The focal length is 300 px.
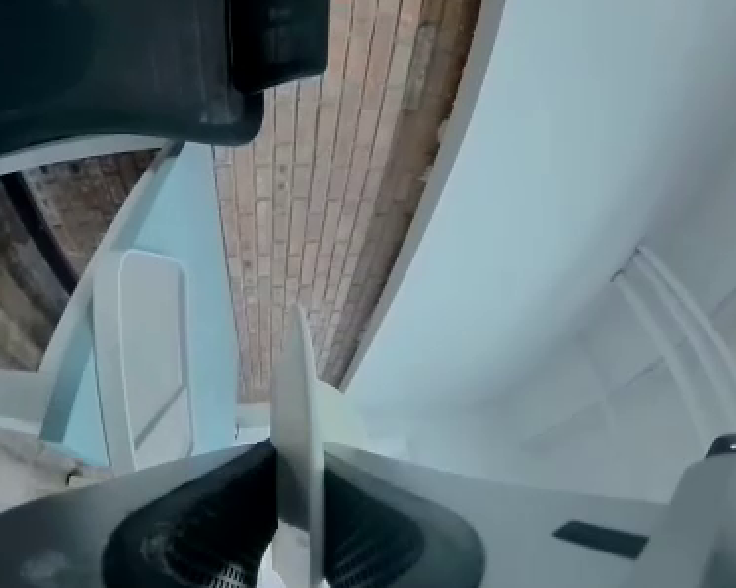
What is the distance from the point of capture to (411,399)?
235.0cm

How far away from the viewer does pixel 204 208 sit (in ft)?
2.134

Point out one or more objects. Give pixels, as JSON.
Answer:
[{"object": "plate", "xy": [294, 466]}]

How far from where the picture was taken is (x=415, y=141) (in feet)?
2.968

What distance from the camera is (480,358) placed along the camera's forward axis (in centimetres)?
198.2

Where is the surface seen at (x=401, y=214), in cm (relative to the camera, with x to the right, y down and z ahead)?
(12.9, -29.2, 111.2)

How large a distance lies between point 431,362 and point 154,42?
1.891 m

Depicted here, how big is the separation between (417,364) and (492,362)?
61.1 cm

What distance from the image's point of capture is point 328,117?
776mm

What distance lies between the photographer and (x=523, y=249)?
1222mm

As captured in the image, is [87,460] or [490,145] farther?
[490,145]

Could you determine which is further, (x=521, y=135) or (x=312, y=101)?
(x=521, y=135)

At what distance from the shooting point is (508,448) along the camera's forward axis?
2.550 metres

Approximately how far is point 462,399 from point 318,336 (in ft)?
5.425

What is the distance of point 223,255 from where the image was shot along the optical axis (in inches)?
38.69

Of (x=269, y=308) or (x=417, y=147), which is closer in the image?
(x=417, y=147)

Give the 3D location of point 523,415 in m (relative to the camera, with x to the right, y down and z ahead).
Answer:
(1.437, 1.053, 2.584)

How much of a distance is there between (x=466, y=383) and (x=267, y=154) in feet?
7.093
